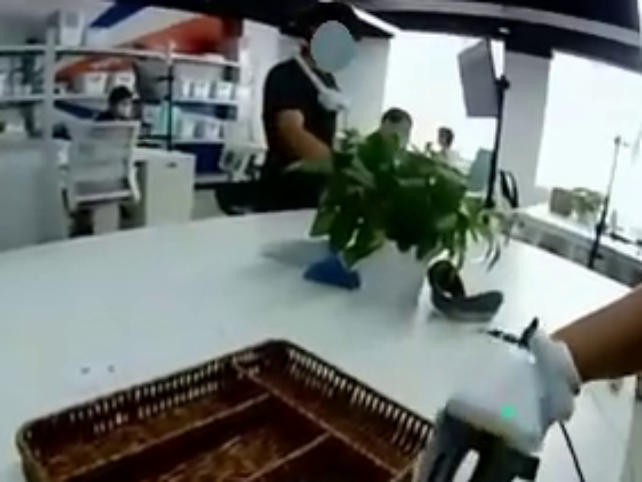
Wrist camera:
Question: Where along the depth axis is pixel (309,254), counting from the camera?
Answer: 117.5 cm

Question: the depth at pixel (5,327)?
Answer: 59.8 cm

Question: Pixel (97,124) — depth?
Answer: 269.6 cm

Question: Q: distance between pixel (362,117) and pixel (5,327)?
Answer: 580.2 cm

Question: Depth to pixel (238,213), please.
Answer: 192.9 cm

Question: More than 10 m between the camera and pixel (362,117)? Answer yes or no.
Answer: no

